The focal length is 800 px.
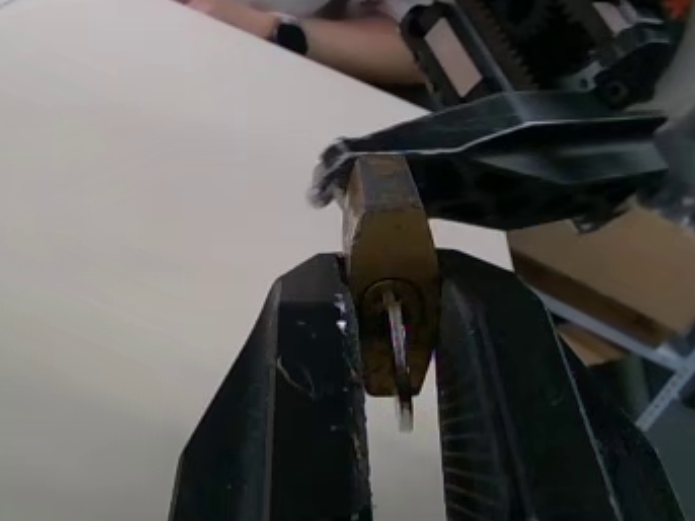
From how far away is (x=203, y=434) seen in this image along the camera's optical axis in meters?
0.069

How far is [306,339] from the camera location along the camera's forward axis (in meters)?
0.076

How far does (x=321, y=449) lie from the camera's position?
0.064 m

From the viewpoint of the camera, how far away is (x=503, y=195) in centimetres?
12.8

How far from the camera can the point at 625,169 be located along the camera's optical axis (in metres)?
0.141

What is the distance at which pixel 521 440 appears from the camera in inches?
2.53

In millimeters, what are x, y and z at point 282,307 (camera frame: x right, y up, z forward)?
(-7, -5, 81)

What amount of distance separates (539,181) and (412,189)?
0.035 metres

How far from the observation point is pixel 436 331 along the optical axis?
9.3cm

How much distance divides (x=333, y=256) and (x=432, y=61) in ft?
0.322

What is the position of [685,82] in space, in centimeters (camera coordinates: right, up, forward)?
(7.3, 3.9, 17.4)

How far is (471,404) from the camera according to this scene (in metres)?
0.072

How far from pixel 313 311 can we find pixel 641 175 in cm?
8.6

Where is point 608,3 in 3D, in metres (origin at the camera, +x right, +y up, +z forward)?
(0.046, 0.046, 0.142)

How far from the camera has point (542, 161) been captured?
0.427 ft
